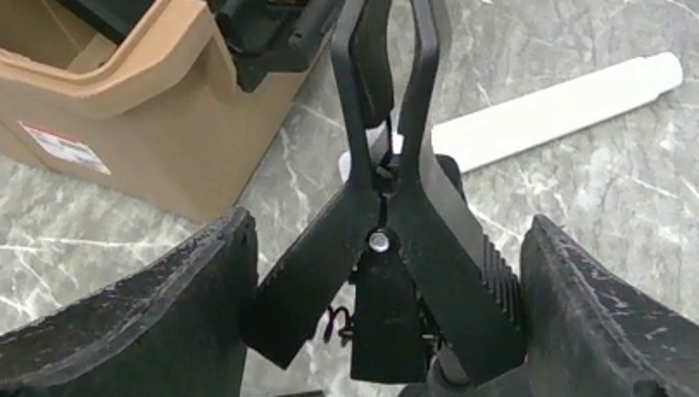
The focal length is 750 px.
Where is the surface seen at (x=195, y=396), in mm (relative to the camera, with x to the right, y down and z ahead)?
(-22, 28, 112)

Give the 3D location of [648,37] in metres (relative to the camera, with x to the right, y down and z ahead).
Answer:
(0.218, -0.117, 0.517)

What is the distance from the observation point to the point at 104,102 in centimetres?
36.0

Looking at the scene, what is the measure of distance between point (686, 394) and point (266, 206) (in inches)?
17.94

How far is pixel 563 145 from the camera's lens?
1.594ft

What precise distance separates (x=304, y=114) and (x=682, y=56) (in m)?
0.274

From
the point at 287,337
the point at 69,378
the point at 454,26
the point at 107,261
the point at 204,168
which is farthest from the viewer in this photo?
the point at 454,26

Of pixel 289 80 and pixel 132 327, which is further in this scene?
pixel 289 80

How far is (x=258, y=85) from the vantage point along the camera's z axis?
1.418 ft

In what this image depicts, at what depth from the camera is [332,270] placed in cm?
13.6

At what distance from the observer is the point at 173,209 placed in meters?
0.503

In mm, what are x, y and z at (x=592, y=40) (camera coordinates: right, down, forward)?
(179, -116, 525)

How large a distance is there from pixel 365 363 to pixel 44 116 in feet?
1.158

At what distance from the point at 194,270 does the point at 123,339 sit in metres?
0.026

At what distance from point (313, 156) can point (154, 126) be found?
0.145m

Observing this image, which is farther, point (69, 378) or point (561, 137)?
point (561, 137)

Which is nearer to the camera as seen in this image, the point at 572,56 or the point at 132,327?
the point at 132,327

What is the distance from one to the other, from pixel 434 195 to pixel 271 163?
0.406m

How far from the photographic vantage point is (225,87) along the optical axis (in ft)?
1.394

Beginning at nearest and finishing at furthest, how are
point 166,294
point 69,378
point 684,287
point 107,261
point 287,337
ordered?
point 69,378
point 166,294
point 287,337
point 684,287
point 107,261

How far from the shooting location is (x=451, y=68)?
1.774ft

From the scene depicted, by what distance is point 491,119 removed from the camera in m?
0.473

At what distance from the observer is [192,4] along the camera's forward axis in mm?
372
